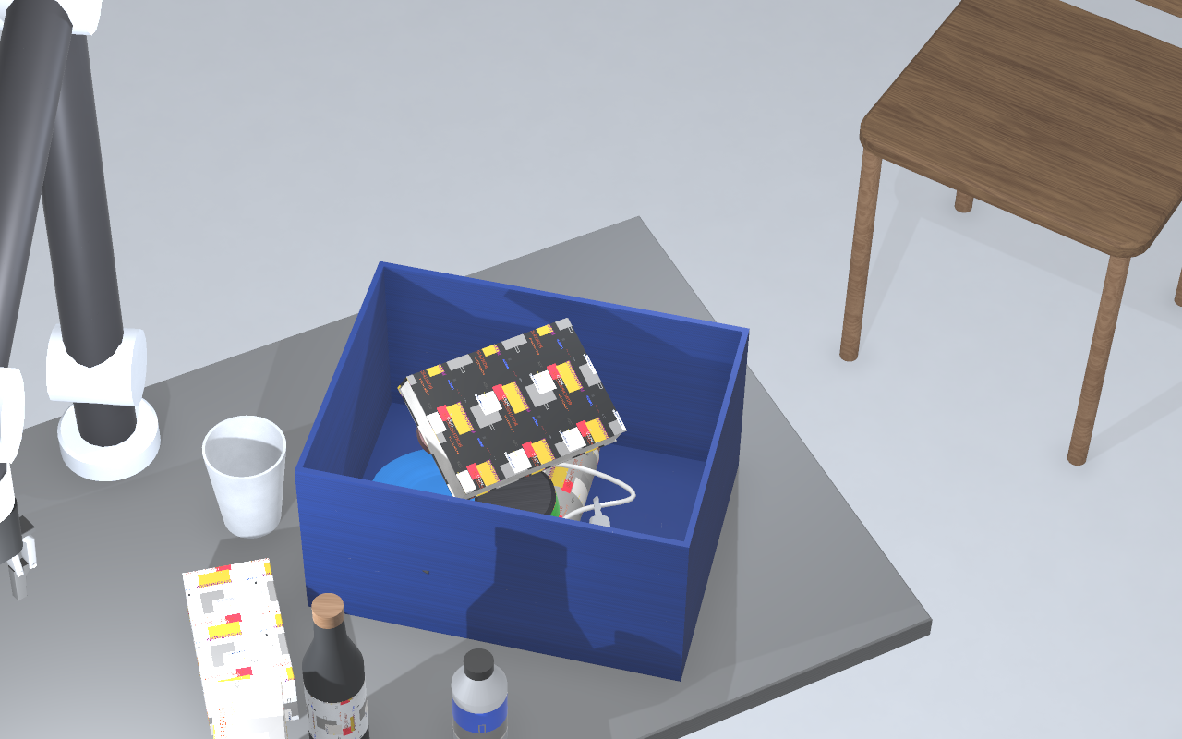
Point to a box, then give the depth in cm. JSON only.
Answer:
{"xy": [238, 628], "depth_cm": 286.1}

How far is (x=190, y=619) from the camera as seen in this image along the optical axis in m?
2.886

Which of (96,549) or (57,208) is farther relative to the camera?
(96,549)

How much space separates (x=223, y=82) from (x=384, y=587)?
6.347 feet

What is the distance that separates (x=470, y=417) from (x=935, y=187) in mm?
1836

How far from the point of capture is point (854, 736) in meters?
3.809

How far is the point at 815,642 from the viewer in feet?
9.655

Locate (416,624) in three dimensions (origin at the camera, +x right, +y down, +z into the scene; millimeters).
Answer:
(-182, 266, 2944)

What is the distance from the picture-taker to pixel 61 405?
13.739 feet

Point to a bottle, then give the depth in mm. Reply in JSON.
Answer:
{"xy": [333, 676], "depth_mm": 2719}

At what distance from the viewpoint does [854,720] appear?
3827 millimetres

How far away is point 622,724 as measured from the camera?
2.870 metres

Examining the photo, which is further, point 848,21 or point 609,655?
point 848,21

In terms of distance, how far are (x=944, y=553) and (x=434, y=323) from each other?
1.228 m

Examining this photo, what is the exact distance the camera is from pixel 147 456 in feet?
10.095

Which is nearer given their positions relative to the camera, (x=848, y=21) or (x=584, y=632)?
(x=584, y=632)

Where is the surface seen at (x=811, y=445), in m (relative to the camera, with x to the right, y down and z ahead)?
(0.323, 0.112, 4.155)

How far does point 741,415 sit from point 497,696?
443 mm

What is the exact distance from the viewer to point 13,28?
262.3 cm
